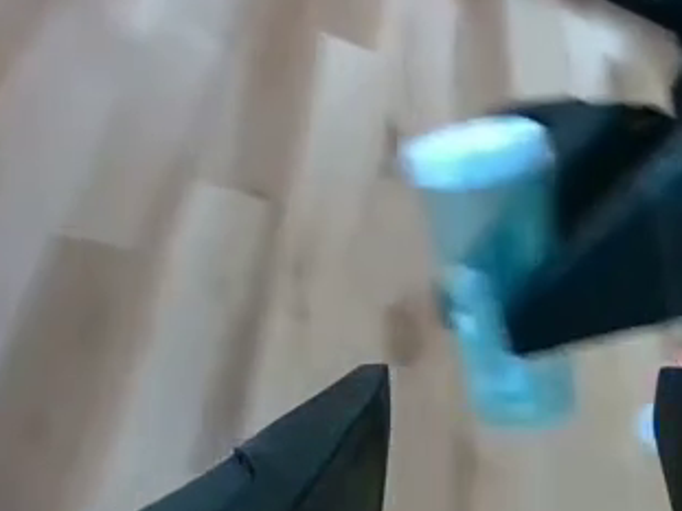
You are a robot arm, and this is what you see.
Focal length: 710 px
The surface at (676, 347) and the surface at (417, 380): which of them is farther from the lens?
The surface at (676, 347).
What's the z-distance of the surface at (101, 44) from the camera?
38.5 cm.
Which sits in front relative to the camera, the surface at (33, 492) or the surface at (376, 161)?
The surface at (33, 492).
For the surface at (518, 53) and the surface at (262, 501), which is farther from the camera?
The surface at (518, 53).
